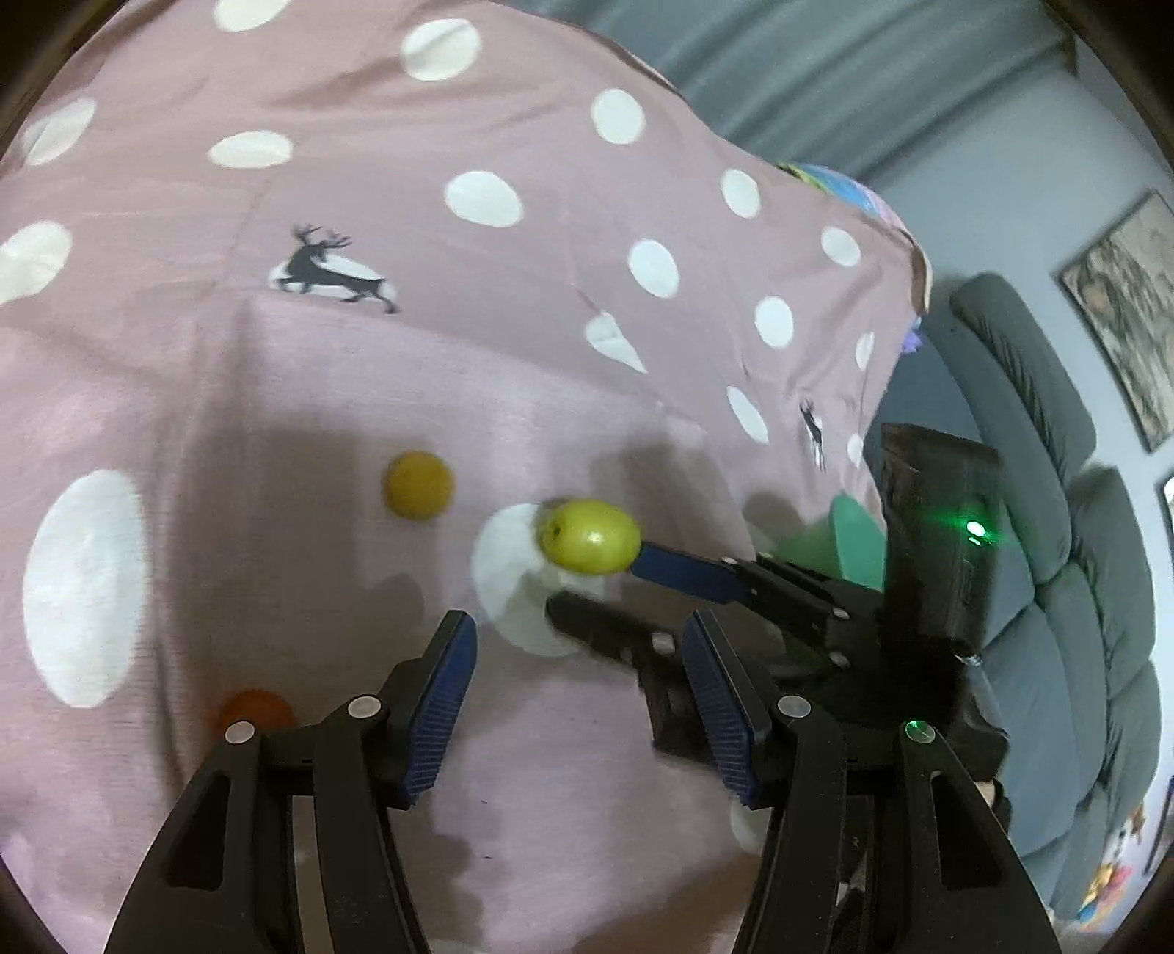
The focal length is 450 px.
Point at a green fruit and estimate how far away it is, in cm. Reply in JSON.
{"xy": [588, 538], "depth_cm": 18.8}
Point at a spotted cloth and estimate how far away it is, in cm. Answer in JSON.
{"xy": [303, 243], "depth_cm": 18.8}
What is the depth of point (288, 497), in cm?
13.6
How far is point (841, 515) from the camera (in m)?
0.321
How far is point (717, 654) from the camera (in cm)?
9.2
